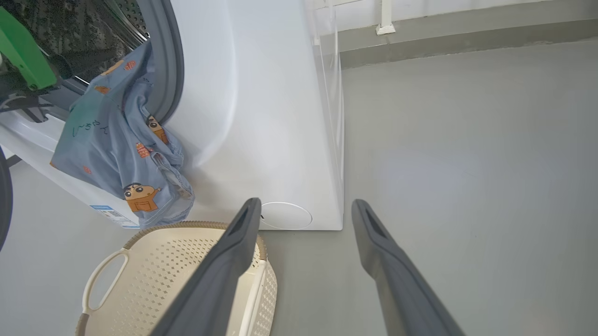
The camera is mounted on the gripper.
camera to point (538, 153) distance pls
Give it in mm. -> around 467 mm
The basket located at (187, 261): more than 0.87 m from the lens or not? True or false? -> false
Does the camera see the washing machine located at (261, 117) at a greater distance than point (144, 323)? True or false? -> false
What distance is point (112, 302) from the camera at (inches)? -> around 14.0 in
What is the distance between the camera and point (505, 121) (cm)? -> around 54.8 cm
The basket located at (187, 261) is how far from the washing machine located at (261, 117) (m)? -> around 0.385 m
